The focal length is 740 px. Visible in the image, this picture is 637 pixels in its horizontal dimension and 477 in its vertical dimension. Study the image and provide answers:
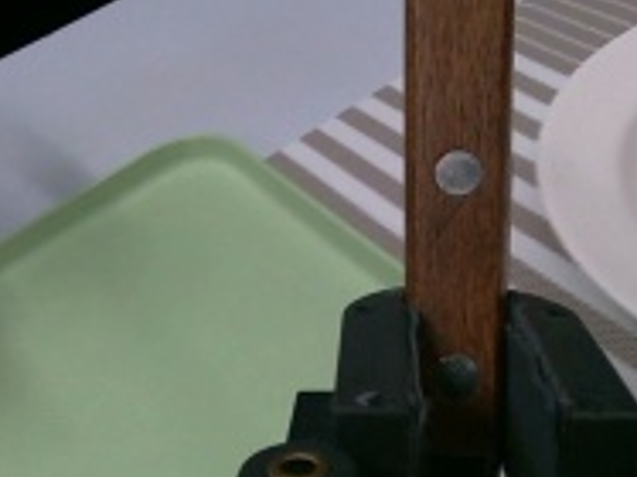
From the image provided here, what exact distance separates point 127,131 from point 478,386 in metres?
0.362

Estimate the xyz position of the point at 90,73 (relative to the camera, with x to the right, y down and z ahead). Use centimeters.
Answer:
(-14.0, -10.1, 47.9)

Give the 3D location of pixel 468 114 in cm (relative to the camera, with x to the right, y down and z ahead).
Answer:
(1.7, -1.4, 8.5)

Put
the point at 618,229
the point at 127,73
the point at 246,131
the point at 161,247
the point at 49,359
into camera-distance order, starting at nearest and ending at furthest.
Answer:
1. the point at 618,229
2. the point at 49,359
3. the point at 161,247
4. the point at 246,131
5. the point at 127,73

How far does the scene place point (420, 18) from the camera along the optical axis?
0.285 feet

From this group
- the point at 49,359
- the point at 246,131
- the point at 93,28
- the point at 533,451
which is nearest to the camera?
the point at 533,451

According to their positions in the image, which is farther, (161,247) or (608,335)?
(161,247)

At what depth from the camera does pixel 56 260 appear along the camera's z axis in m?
0.348

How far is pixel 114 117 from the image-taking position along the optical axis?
1.415ft

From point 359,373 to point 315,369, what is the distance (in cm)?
19.0

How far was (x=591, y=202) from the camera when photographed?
244mm

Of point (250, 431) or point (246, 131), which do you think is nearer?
point (250, 431)

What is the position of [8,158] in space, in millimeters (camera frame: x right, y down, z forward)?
(-171, -43, 430)

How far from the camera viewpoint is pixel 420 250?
0.282 feet

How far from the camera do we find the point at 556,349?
0.258 ft

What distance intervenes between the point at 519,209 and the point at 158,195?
17.1cm

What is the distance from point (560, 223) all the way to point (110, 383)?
0.576 feet

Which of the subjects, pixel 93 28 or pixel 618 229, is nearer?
pixel 618 229

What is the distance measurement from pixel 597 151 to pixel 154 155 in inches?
8.27

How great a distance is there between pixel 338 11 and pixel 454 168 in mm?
389

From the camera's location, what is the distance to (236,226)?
1.084ft

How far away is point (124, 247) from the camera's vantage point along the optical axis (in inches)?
13.44

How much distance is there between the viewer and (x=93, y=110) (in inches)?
17.45
